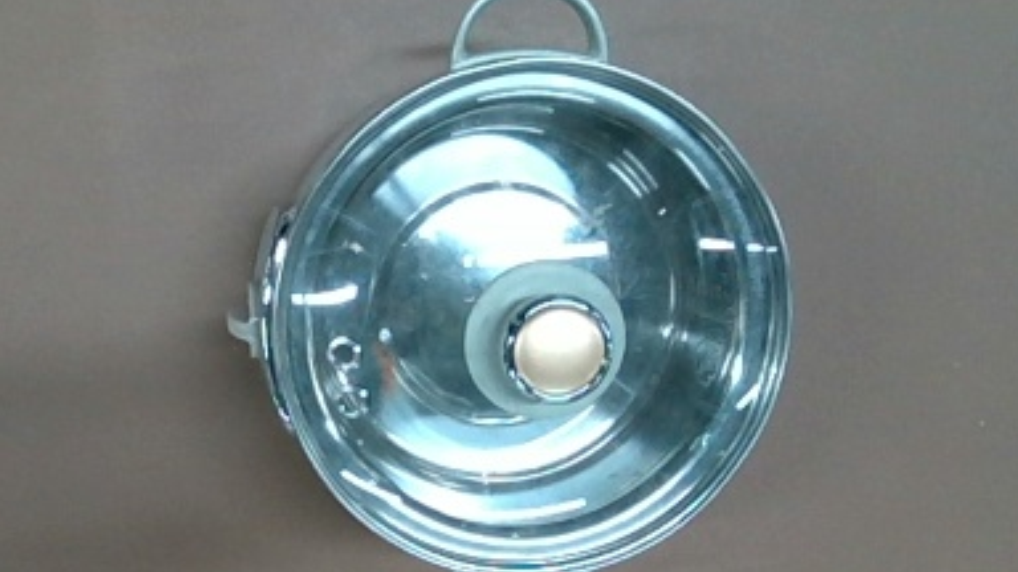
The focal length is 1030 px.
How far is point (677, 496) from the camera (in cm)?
50.7
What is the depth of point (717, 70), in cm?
58.0
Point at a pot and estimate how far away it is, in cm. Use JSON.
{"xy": [515, 324], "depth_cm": 43.0}
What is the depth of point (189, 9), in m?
0.556
